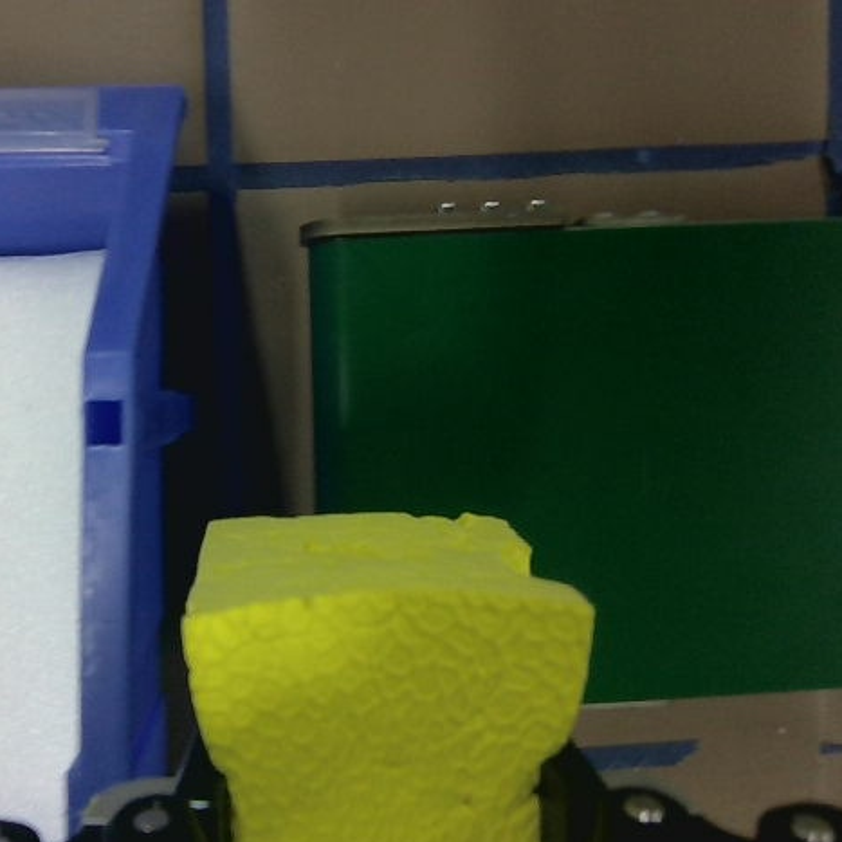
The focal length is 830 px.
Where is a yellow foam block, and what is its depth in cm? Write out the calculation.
Location: (390, 675)
Edge pixels: (192, 689), (581, 689)
Size in pixels = 581 − 192 = 389 px
Real size ≈ 6.0 cm
Distance = focal length × real size ÷ size in pixels = 830 × 6.0 ÷ 389 = 12.8 cm
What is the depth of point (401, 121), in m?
0.328
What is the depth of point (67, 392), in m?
0.303
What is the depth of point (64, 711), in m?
0.307
